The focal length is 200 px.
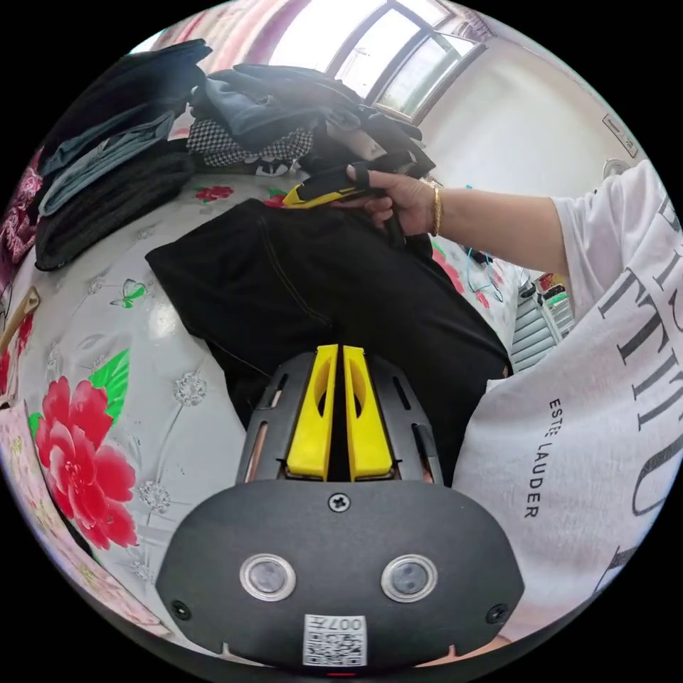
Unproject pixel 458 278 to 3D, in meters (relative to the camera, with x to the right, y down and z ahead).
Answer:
(0.352, -0.212, 0.537)

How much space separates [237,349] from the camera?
20.5 cm

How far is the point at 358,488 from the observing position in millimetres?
49

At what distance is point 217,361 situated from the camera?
7.67 inches

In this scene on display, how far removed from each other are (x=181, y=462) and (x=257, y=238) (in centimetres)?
30.5

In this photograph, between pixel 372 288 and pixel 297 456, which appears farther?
pixel 372 288

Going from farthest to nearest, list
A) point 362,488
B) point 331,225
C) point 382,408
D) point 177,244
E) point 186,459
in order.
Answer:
point 331,225 > point 177,244 > point 186,459 > point 382,408 > point 362,488

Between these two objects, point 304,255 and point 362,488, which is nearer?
point 362,488

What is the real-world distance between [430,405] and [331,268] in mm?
271

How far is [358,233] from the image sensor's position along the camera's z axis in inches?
15.25

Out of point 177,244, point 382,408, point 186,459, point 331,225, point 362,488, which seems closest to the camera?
point 362,488

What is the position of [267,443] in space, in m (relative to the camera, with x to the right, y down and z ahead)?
(-0.028, 0.035, 0.065)

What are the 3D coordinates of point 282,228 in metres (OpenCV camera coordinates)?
(-0.102, -0.199, 0.290)

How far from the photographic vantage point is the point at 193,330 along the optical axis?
19.0 centimetres

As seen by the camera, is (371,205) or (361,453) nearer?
(361,453)

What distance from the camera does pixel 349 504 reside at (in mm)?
45

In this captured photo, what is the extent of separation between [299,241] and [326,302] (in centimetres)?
12.4

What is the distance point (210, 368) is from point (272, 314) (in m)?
0.099

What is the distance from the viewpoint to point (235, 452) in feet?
0.544

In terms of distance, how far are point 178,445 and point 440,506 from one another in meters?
0.222

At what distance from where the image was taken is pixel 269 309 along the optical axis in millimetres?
238

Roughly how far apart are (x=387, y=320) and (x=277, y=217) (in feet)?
0.853

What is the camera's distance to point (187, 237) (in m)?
0.218
